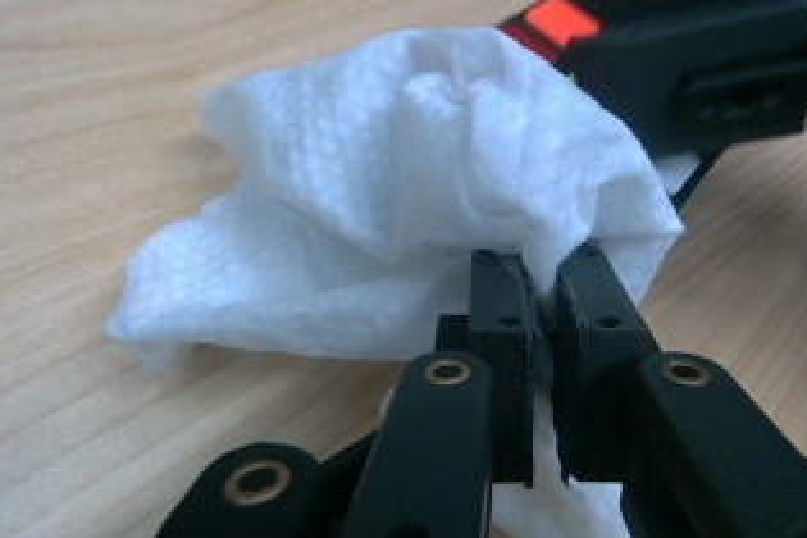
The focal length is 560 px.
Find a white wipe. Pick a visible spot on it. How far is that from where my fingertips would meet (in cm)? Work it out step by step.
Where the fingertips would meet: at (529, 304), depth ≈ 11.4 cm
White wipe: at (423, 149), depth ≈ 9.0 cm
Forward = object depth - fingertip depth = 9.0 - 11.4 = -2.4 cm
Right of the fingertips ≈ -1.9 cm
Down from the fingertips ≈ -2.6 cm
Distance = sqrt(forward^2 + right^2 + down^2) = sqrt((-2.4)^2 + (-1.9)^2 + (-2.6)^2) = 4.0 cm
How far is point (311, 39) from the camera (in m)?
0.187
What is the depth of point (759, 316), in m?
0.176
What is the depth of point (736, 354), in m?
0.166
